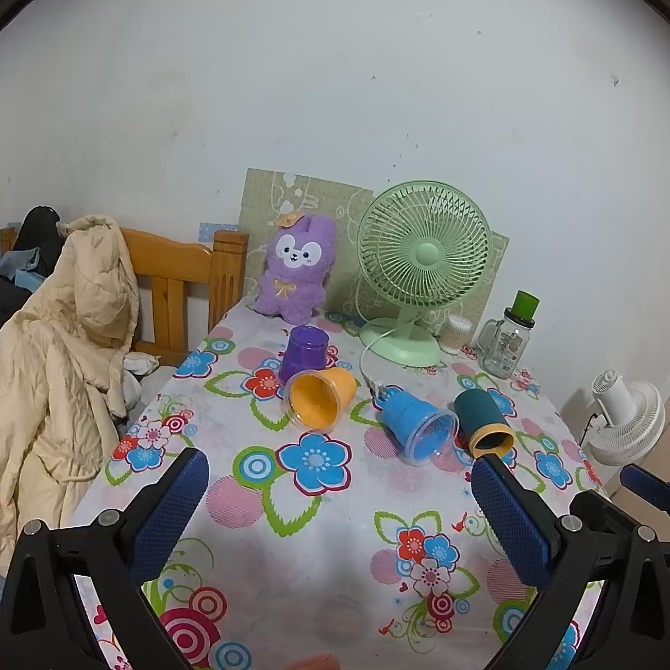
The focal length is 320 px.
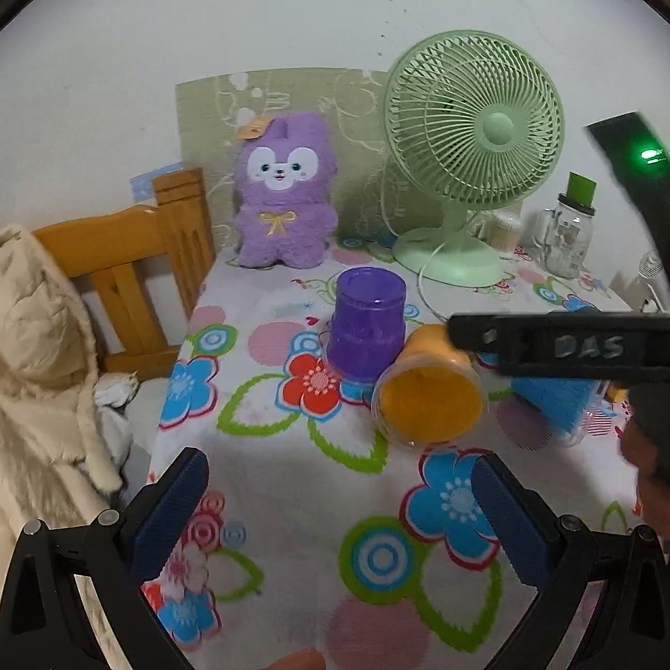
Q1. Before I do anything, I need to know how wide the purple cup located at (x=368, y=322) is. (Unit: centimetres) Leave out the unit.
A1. 5.8

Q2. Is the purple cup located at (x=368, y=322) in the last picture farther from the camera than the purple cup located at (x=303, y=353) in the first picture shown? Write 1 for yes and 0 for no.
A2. 0

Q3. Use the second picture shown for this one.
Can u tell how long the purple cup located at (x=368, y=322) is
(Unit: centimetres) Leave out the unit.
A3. 9.3

